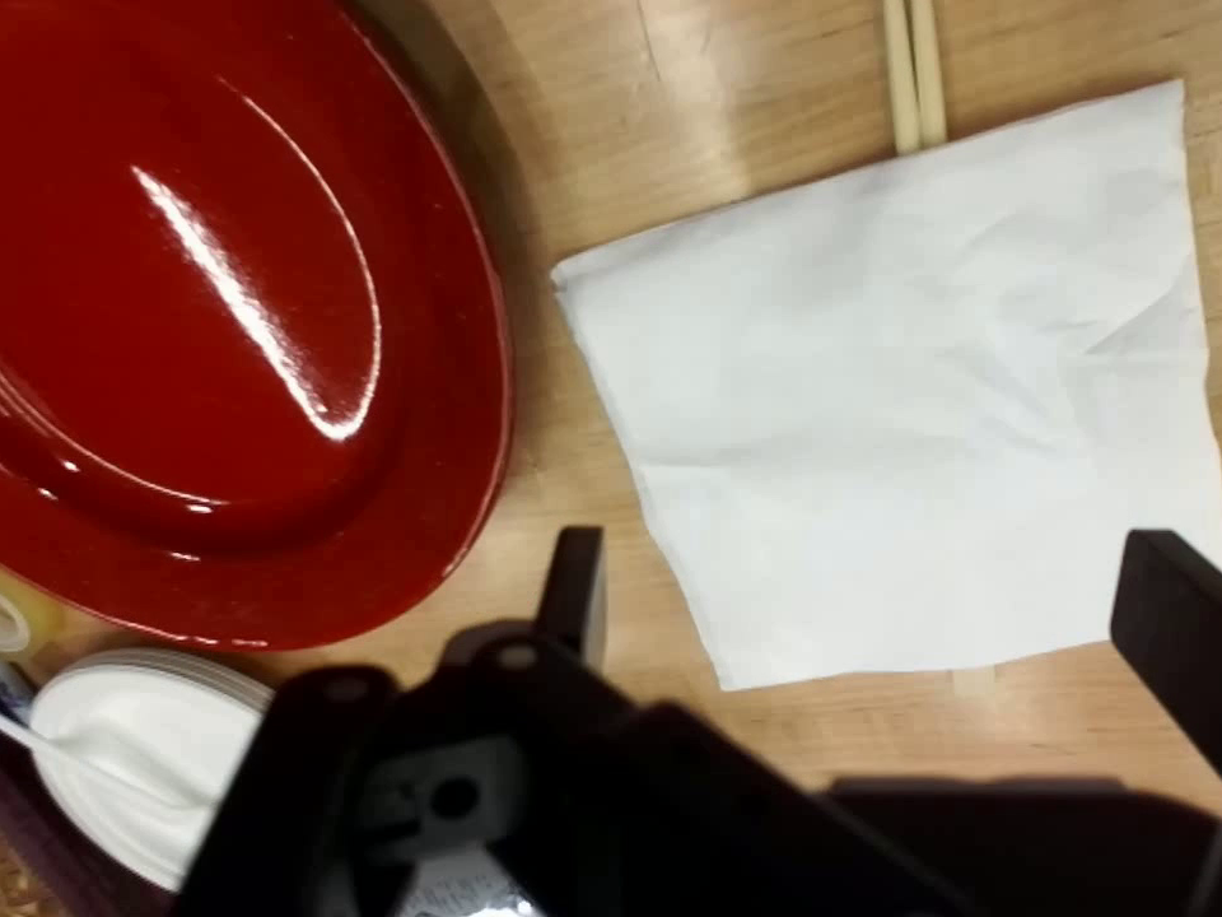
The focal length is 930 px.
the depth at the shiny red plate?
The shiny red plate sits about 31.5 cm away.

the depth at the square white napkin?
The square white napkin sits about 26.8 cm away.

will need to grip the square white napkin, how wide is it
About 16.8 cm across.

